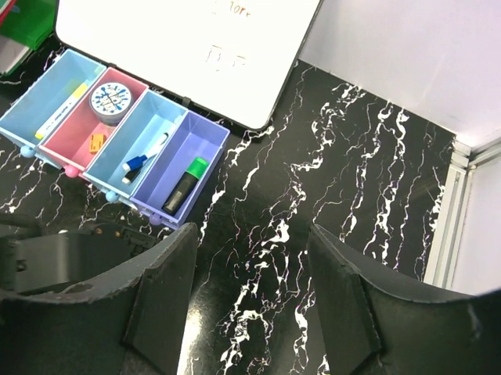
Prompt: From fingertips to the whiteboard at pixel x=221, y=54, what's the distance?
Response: About 17.3 inches.

